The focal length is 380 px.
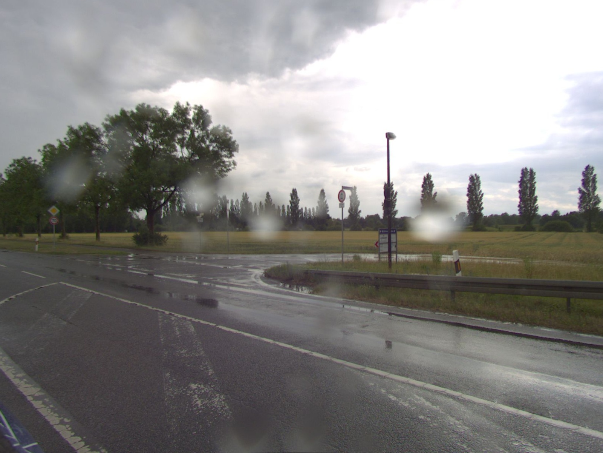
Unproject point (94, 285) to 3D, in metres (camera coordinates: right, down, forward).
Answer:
(-5.81, 1.60, 10.49)

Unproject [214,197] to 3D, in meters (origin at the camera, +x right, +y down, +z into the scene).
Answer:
(-7.32, -2.33, 31.56)

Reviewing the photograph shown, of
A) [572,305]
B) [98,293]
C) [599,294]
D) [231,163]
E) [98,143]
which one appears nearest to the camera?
[599,294]

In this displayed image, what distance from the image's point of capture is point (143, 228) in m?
35.0

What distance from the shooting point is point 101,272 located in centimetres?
1405

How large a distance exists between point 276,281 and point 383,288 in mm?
3820

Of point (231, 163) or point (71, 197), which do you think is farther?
point (71, 197)

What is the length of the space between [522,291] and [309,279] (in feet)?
20.1

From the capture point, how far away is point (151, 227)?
112 ft

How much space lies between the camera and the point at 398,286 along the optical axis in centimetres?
888

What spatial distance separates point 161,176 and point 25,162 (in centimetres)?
3681

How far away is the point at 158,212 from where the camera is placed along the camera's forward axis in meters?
34.6

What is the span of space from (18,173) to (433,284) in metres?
56.1

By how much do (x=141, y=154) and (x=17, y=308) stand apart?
80.7 ft

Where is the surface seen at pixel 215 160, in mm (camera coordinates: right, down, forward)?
(-7832, -5816, 33899)

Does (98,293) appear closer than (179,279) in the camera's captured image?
Yes

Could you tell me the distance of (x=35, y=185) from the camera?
5011 cm

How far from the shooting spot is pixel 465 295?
28.5ft

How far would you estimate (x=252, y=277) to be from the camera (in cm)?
1317

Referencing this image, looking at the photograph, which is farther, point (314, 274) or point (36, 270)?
point (36, 270)

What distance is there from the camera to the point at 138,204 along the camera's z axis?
3297cm

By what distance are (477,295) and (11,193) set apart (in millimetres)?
56225

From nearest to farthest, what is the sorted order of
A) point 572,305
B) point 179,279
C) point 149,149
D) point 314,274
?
point 572,305
point 314,274
point 179,279
point 149,149
